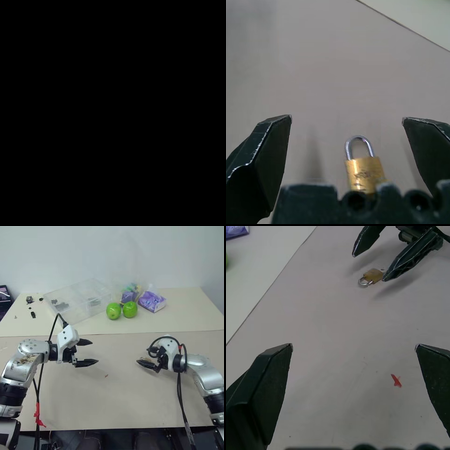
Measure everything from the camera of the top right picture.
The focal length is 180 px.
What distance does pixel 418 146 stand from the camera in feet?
0.294

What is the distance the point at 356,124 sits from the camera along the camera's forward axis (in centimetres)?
15.2

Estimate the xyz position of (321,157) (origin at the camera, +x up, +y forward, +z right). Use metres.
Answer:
(-0.034, 0.138, -0.013)

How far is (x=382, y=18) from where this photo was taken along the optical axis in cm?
24.8

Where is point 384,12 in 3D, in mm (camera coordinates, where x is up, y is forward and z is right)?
(138, 255, 64)

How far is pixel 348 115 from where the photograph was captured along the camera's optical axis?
0.515ft

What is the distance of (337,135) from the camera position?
0.147 meters

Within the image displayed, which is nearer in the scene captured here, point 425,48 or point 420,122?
point 420,122

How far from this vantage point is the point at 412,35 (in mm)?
227

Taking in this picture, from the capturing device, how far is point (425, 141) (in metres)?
0.083

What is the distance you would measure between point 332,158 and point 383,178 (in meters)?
0.038

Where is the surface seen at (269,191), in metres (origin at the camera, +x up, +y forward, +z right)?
(-0.029, 0.066, -0.025)

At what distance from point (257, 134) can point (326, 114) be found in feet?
0.305

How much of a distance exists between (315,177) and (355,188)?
0.097 feet

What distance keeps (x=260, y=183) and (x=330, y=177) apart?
0.250 feet

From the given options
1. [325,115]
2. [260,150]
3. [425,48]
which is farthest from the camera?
[425,48]

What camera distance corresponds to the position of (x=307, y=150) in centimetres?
14.0

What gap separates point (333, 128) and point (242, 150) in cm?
9.5

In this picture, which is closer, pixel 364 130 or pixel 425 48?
pixel 364 130

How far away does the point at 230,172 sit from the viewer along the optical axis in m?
0.055

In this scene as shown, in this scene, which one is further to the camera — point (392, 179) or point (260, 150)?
point (392, 179)

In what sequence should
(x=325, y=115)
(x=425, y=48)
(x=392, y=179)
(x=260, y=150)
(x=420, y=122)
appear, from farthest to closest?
(x=425, y=48) → (x=325, y=115) → (x=392, y=179) → (x=420, y=122) → (x=260, y=150)

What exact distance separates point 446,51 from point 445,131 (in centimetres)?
17.9
